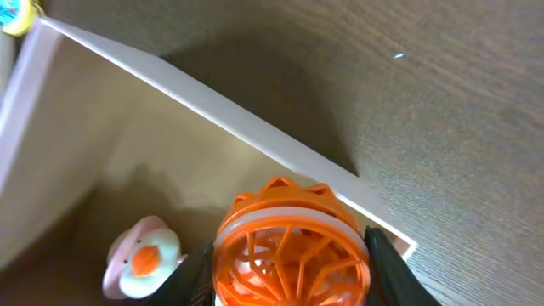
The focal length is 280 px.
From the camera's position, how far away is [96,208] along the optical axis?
0.238m

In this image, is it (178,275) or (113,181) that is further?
(113,181)

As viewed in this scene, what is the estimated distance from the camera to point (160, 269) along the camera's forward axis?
19.7cm

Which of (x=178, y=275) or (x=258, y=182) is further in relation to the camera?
(x=258, y=182)

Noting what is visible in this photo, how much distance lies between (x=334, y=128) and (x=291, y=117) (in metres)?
0.034

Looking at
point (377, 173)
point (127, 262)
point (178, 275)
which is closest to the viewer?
point (178, 275)

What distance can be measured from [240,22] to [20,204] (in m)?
0.185

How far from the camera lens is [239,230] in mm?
81

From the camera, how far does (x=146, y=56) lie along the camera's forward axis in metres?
0.187

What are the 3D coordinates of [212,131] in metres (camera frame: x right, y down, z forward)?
(-0.045, -0.016, 0.220)

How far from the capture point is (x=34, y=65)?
128 mm

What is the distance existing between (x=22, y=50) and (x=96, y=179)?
0.118 meters

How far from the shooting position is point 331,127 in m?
0.214

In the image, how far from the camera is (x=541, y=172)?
0.684 feet

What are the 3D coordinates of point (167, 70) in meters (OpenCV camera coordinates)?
(-0.065, -0.052, 0.176)

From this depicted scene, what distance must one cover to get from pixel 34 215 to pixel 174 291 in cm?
17.8

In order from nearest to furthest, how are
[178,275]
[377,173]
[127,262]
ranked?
[178,275]
[127,262]
[377,173]

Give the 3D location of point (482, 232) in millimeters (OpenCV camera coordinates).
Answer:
(171, 65, 219)

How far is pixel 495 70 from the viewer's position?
0.199 meters

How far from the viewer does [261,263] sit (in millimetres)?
81

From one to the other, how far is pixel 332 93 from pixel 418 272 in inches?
6.52

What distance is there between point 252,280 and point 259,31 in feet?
0.587

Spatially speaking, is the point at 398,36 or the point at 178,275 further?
the point at 398,36
